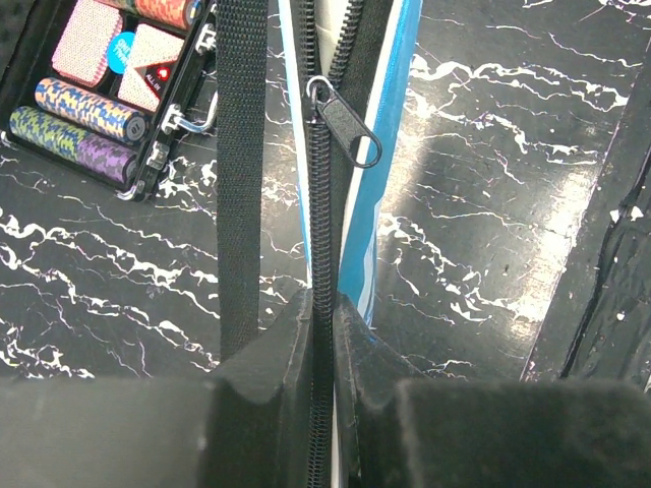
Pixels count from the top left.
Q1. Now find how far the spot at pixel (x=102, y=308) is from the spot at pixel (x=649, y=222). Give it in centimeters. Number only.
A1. 58.7

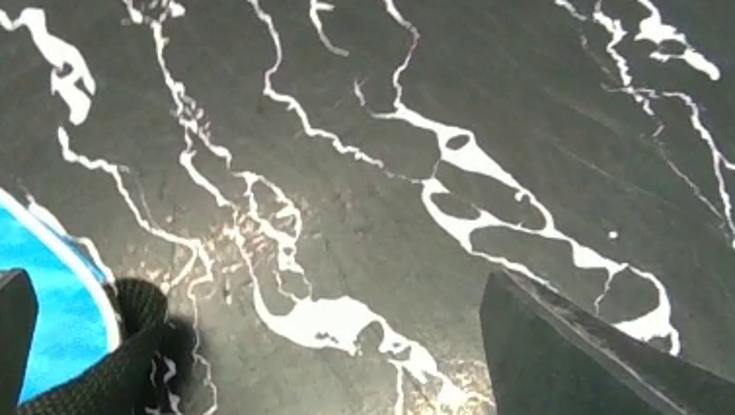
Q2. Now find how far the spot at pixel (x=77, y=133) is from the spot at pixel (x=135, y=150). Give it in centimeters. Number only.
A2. 2.2

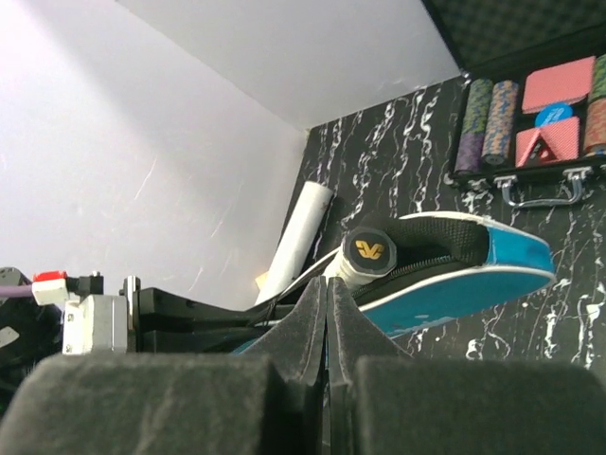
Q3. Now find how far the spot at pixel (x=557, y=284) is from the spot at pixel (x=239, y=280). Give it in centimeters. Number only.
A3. 69.9

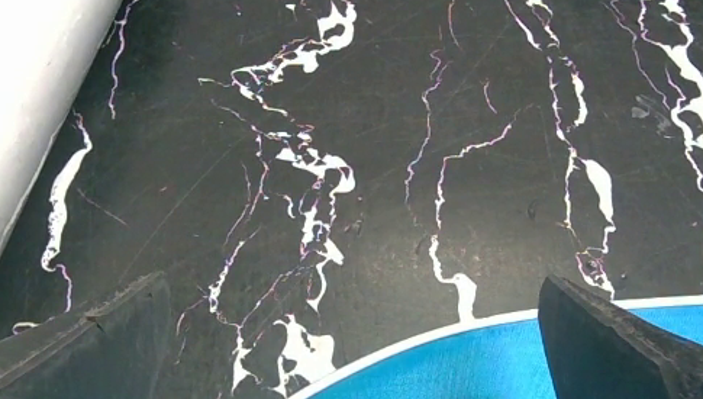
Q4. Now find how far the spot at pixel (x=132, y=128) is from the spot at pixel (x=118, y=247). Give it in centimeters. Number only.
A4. 4.9

